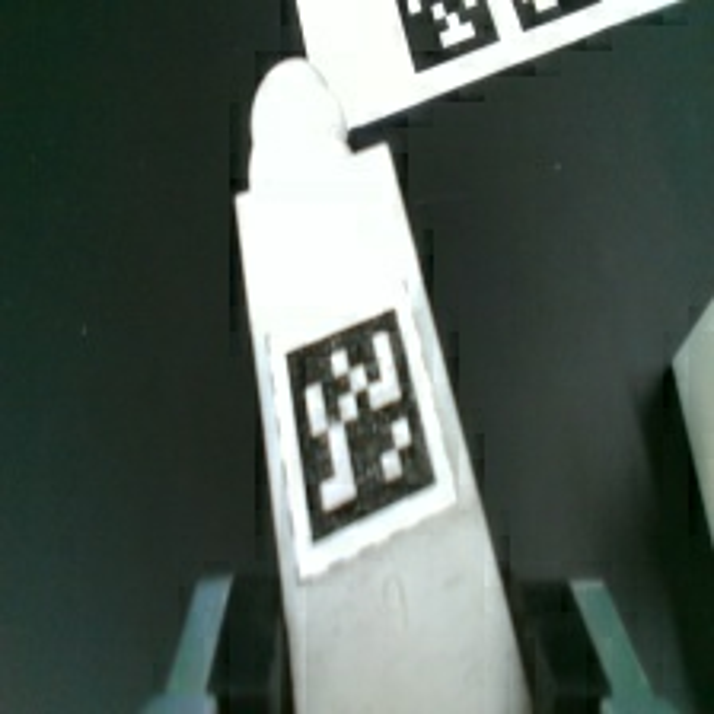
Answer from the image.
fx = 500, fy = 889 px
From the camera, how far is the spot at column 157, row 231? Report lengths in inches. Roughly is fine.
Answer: ~9 inches.
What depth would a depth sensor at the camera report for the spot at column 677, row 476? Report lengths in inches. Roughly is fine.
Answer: ~8 inches.
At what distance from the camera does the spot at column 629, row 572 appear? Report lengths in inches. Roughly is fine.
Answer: ~8 inches.
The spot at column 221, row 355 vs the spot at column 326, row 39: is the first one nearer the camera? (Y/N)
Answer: Y.
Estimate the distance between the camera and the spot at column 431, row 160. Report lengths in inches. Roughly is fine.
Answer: ~10 inches.
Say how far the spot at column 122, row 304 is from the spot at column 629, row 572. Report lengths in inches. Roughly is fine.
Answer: ~9 inches.
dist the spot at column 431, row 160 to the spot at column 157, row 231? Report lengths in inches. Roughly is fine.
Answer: ~5 inches.
